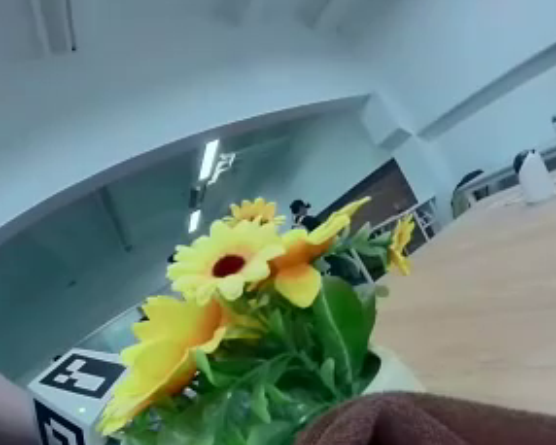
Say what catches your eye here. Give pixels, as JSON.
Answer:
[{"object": "leaves", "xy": [253, 381]}]

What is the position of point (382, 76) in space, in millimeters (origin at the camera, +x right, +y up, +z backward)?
(1143, 1761, -3340)

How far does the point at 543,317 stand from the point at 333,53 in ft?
12.29

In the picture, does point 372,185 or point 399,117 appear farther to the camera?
point 372,185

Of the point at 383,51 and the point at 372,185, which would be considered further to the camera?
the point at 372,185

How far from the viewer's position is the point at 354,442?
0.07m

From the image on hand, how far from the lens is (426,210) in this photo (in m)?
3.30

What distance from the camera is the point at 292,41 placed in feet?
10.26

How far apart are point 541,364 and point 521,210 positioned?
1.781 feet

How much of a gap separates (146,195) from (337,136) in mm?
3403

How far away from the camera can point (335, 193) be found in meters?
4.83

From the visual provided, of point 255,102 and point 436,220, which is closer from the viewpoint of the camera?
point 255,102

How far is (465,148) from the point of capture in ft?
9.61

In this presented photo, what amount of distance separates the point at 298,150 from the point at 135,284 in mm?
4163

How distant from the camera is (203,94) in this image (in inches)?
99.26

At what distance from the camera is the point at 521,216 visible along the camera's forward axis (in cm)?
48.7

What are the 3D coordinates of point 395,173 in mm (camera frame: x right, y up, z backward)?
(1515, 692, -3777)

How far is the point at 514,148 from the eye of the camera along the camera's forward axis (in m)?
2.48
